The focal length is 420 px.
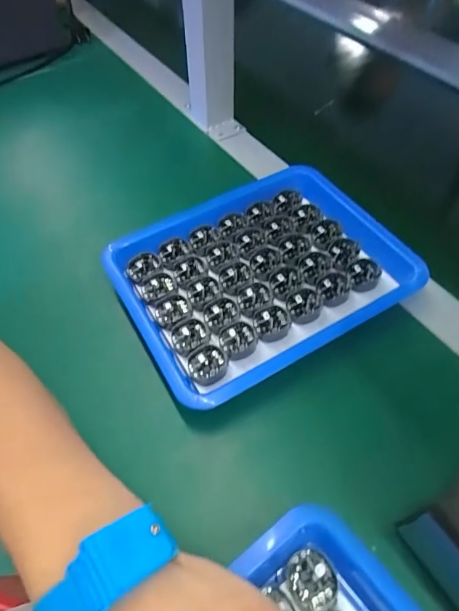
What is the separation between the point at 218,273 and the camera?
34.8 centimetres

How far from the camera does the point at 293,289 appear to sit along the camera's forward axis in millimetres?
333

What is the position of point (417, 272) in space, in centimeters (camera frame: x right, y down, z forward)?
(14.6, -2.6, 32.6)

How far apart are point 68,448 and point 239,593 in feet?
0.373

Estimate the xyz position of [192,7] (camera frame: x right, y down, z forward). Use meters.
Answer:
(-0.047, -0.381, 0.538)

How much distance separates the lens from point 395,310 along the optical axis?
12.12 inches

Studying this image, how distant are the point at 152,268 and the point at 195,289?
45 millimetres

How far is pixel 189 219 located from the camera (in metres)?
0.368

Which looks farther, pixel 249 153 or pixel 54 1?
pixel 54 1

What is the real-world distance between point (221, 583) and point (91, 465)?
0.296 ft

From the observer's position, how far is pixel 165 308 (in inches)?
12.89

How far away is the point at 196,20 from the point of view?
566mm

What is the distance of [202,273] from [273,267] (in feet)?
0.192

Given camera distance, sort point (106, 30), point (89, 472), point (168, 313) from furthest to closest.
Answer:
point (106, 30)
point (168, 313)
point (89, 472)

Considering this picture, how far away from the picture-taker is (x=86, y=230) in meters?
0.684

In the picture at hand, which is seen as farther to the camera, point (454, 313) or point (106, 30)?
point (106, 30)

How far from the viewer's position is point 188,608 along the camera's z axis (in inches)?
6.86

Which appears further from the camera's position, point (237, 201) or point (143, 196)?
point (143, 196)

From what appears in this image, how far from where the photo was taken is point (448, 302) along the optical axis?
13.21 inches

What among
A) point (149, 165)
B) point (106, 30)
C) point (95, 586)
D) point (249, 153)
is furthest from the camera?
point (106, 30)

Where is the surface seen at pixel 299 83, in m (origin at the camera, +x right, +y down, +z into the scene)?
(0.211, -0.668, 1.270)

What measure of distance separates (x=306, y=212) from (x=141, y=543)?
29.5 centimetres

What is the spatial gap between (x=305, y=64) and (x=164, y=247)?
3.509 feet
